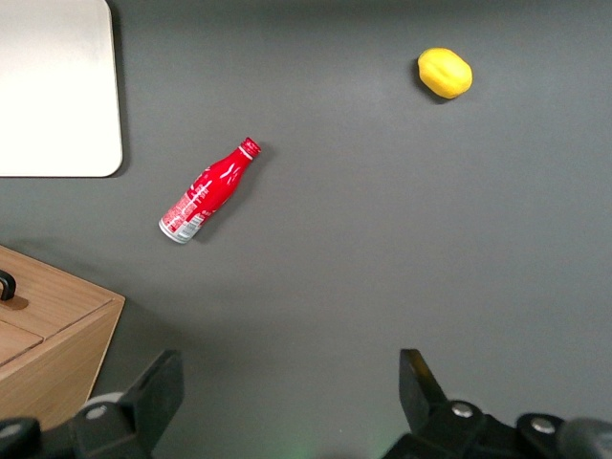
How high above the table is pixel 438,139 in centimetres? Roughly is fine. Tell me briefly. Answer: It's 0 centimetres up.
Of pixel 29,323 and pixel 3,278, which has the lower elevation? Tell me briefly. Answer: Pixel 3,278 is lower.
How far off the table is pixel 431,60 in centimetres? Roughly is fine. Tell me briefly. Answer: It's 5 centimetres up.
